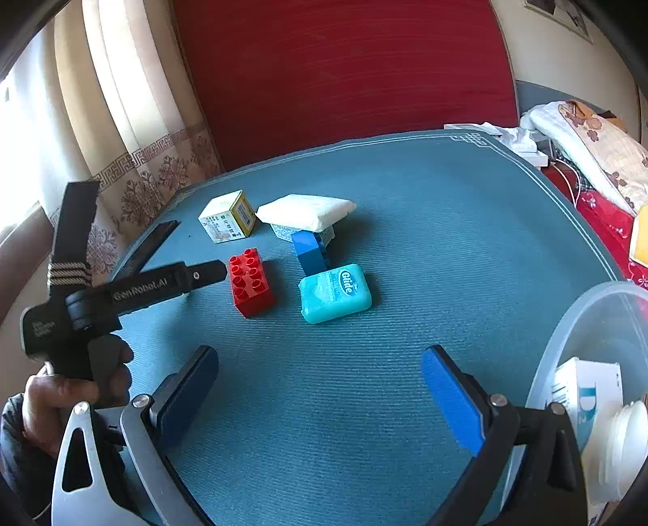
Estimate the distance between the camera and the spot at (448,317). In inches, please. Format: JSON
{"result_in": 6.1}
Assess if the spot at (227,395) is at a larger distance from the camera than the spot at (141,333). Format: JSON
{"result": false}
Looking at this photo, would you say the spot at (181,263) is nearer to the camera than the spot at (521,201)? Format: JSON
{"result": true}
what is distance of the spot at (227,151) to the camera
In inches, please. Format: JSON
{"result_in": 42.5}
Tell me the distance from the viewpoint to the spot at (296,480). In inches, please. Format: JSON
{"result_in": 4.2}
